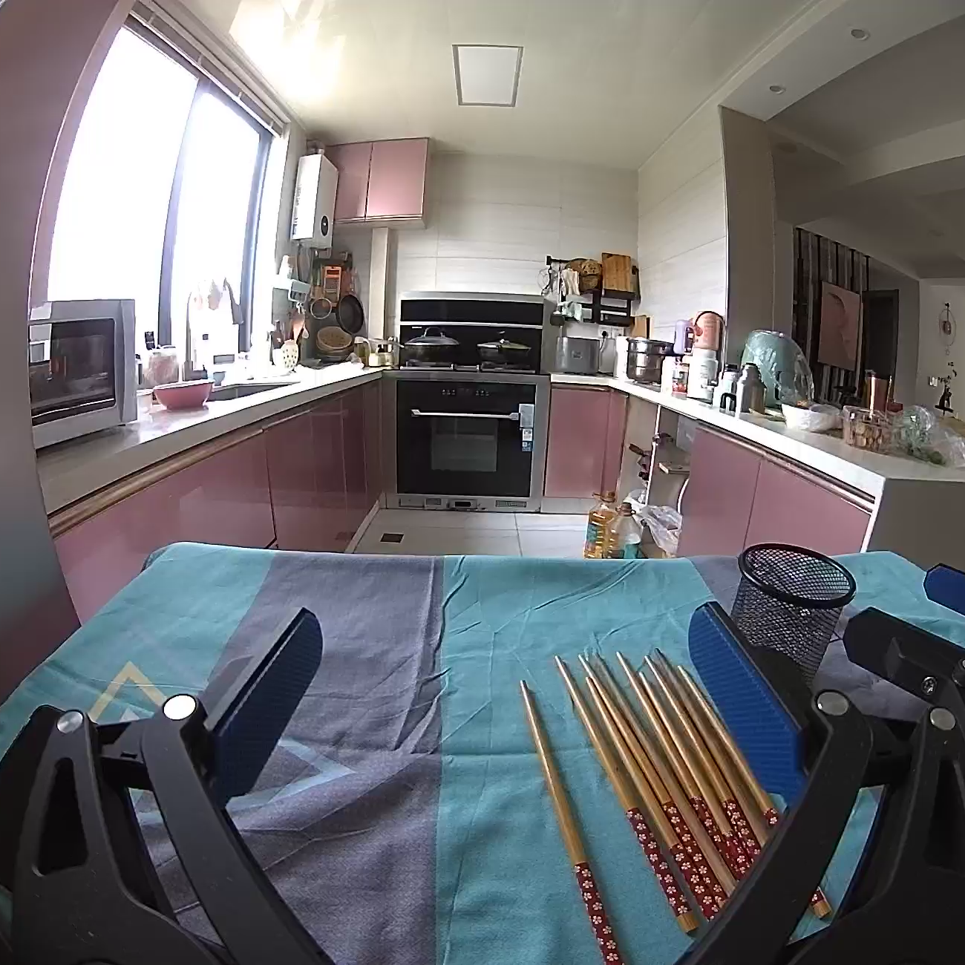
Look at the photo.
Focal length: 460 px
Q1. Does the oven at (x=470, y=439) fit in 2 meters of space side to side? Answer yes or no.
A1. yes

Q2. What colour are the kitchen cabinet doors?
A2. Pink

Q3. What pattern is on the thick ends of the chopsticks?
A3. The thick ends have a pattern of small white flowers.

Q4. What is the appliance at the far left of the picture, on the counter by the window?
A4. It is a microwave oven.

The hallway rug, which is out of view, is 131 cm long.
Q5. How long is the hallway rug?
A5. The hallway rug is 131 cm long.

